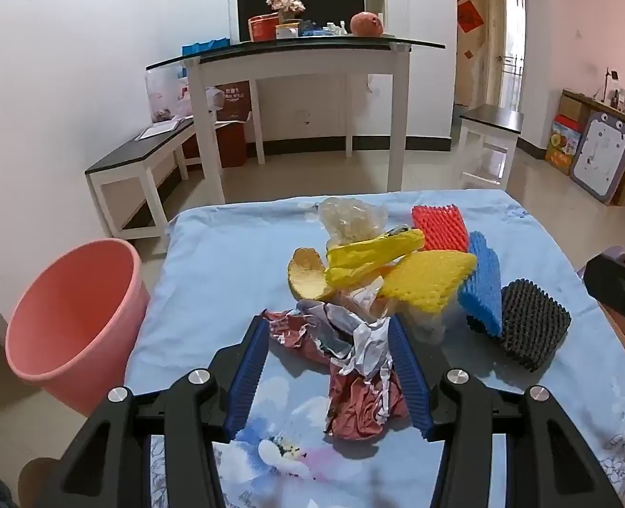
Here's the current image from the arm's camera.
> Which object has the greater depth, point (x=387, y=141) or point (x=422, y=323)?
point (x=387, y=141)
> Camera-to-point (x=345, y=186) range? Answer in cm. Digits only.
155.3
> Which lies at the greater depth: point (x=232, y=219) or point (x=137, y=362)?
point (x=232, y=219)
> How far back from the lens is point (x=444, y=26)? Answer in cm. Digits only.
141.2
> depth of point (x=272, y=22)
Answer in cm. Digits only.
119.4
